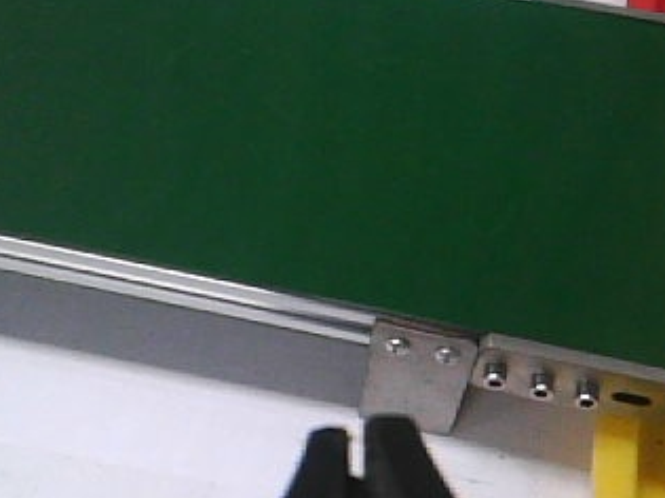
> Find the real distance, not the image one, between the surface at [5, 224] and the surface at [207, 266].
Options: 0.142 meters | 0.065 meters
0.065 meters
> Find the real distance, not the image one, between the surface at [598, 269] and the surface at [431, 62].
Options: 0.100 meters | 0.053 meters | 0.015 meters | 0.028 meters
0.100 meters
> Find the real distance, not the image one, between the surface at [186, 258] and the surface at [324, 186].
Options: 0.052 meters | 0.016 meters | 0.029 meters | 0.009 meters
0.052 meters
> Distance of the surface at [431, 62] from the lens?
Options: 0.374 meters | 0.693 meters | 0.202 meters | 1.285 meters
0.374 meters
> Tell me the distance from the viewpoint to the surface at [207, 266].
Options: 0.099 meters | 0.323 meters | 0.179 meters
0.323 meters
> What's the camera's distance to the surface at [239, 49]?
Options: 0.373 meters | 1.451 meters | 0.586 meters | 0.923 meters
0.373 meters
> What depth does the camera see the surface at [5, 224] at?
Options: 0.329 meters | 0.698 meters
0.329 meters
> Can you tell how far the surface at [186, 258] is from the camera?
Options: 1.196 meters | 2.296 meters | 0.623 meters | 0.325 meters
0.325 meters
